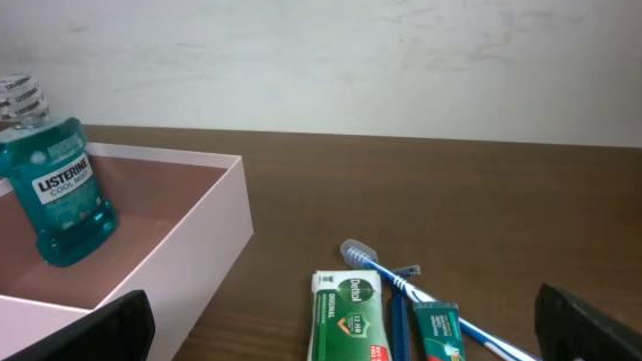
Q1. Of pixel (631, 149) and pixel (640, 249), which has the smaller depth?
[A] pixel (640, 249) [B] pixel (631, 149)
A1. A

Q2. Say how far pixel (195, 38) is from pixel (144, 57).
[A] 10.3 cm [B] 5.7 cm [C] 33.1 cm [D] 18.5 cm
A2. A

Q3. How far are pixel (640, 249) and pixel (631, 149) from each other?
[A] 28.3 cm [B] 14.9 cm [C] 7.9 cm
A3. A

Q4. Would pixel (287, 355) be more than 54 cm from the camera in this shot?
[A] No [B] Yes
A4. A

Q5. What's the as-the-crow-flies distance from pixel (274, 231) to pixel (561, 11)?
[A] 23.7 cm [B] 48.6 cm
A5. B

